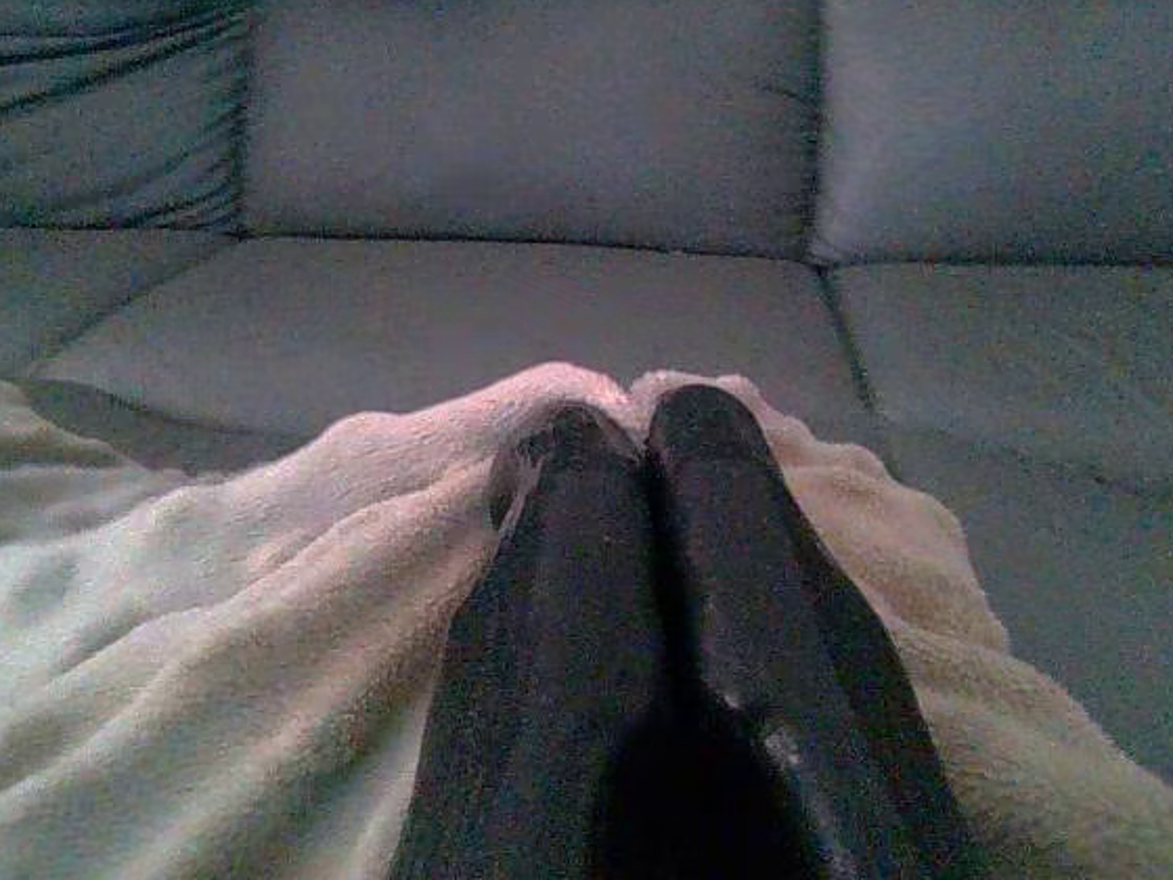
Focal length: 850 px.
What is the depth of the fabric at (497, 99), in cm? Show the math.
True size: about 53.6 cm
Opposite edges: (254, 91), (813, 111)
Size in the image = sqrt((813 - 254)^2 + (111 - 91)^2) = 559 px
Distance from the camera = focal length * true size / size in the image = 850 * 53.6 / 559 = 81.5 cm
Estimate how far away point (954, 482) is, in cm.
42.5
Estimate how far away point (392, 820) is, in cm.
8.0
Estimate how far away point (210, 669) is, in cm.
9.2
